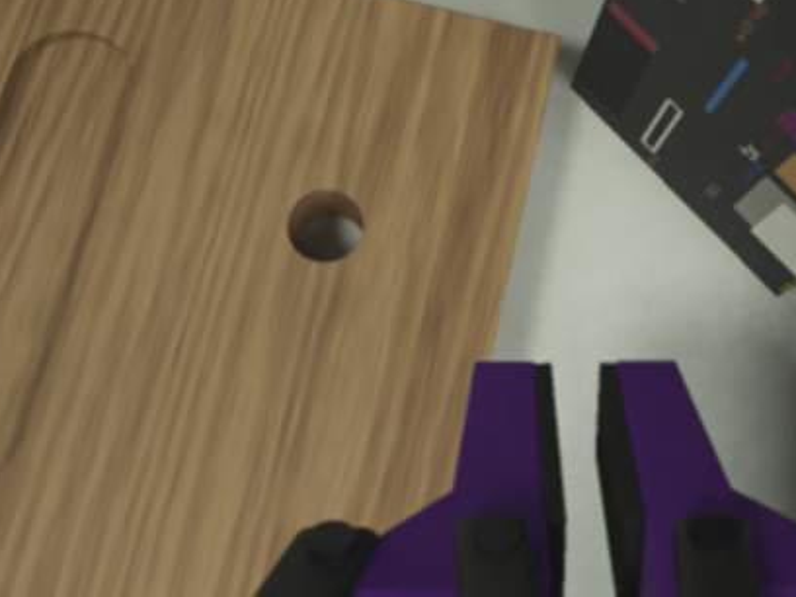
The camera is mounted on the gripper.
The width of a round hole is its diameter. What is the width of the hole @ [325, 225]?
~1.3 cm
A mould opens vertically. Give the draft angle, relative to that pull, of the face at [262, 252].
~90°
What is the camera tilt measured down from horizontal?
~79°
